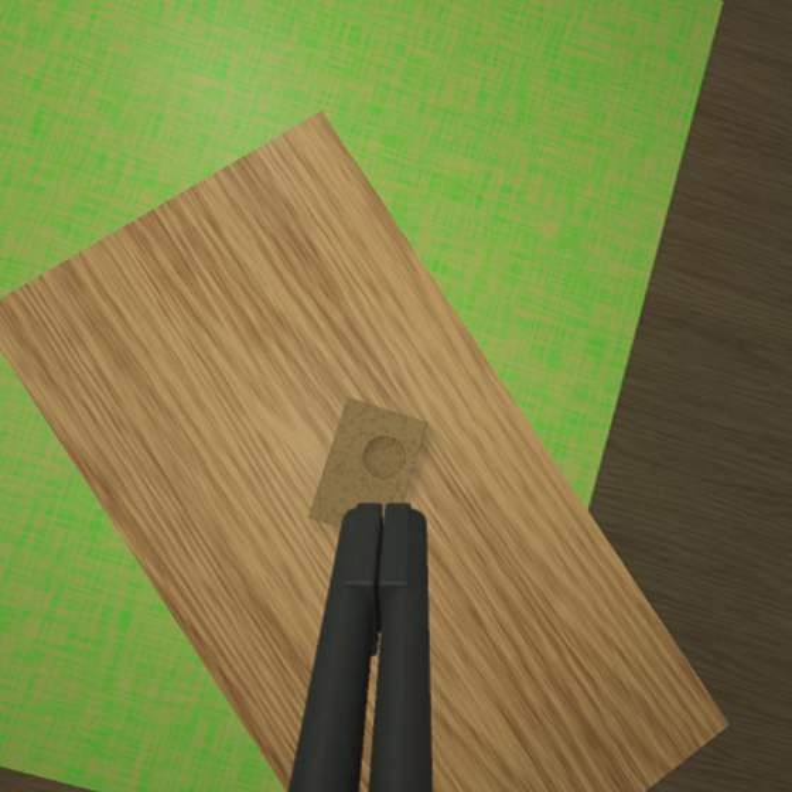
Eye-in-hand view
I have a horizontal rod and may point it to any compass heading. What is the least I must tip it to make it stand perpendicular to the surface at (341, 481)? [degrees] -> About 90 deg
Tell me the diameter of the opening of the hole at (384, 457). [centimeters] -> About 3.0 cm
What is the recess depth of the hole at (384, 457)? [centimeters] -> About 0.5 cm
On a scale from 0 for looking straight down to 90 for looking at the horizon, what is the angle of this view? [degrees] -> About 6 deg
